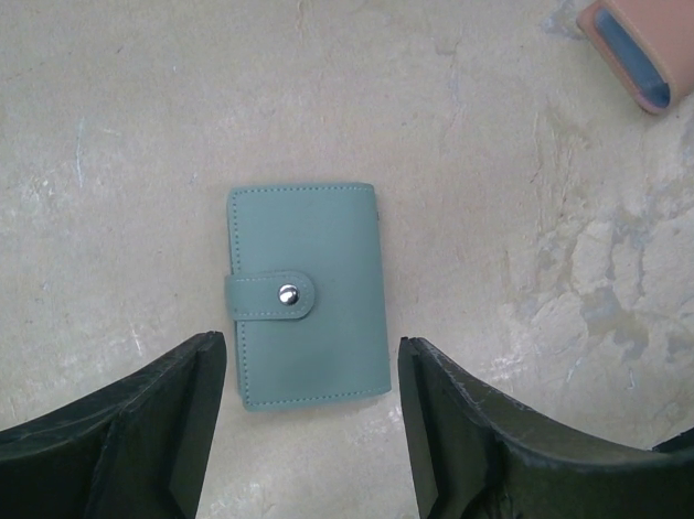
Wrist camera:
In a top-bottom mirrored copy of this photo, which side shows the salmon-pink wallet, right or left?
right
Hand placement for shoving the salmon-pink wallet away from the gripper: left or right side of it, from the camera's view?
left
